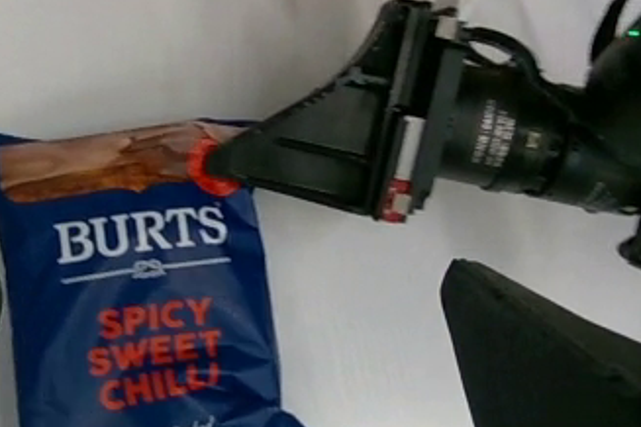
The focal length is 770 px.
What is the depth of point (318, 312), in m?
0.414
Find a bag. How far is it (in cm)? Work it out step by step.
Pixel: (147, 386)
Opposite edges: (14, 340), (270, 311)
Apparent size = sqrt((270 - 14)^2 + (340 - 311)^2) = 258 px
True size: about 11.8 cm
Distance from the camera = focal length * true size / apparent size = 770 * 11.8 / 258 = 35.2 cm
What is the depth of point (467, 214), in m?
0.463
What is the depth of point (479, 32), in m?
0.351
